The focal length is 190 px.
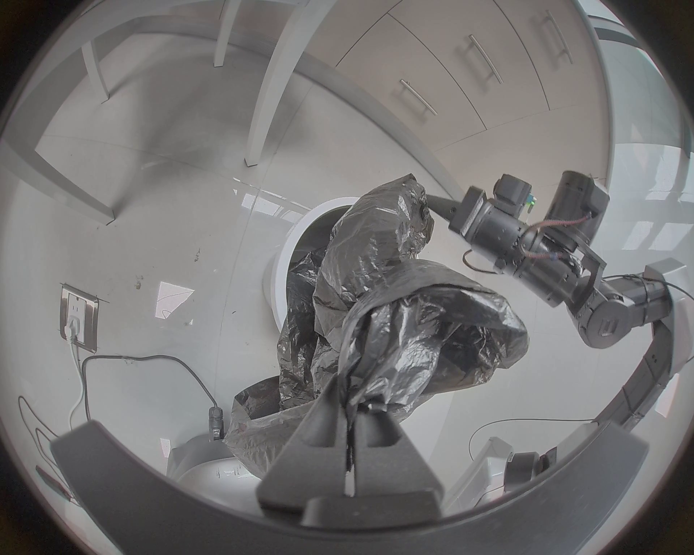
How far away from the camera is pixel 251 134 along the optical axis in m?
0.267

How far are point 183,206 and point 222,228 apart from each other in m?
0.097

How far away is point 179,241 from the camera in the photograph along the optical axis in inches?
11.33

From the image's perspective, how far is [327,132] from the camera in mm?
471

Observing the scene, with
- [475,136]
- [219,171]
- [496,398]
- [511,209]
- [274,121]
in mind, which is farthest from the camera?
[496,398]

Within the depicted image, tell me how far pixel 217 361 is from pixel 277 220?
339mm

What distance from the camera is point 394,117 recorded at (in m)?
0.500

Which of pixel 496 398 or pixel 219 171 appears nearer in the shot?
pixel 219 171

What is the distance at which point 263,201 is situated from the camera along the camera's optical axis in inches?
15.11

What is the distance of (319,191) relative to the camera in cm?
46.2

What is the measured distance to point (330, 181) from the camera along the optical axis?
0.481 m

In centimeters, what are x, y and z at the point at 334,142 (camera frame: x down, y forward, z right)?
(-40.4, 48.4, -3.8)

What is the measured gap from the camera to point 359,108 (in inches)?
20.75

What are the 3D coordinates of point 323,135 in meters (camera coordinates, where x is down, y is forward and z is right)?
(-0.415, 0.464, -0.069)

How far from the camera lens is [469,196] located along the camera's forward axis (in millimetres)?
149

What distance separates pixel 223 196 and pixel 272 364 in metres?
0.392

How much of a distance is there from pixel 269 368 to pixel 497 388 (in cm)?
123.3

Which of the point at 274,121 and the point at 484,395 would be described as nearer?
the point at 274,121

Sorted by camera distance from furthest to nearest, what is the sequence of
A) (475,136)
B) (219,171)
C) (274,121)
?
(475,136) → (274,121) → (219,171)

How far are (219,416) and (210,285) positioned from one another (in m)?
0.250

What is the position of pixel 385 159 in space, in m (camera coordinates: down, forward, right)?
(-0.429, 0.606, 0.142)

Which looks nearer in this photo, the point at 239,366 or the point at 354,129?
the point at 239,366

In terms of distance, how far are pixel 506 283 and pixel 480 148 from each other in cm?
79.2
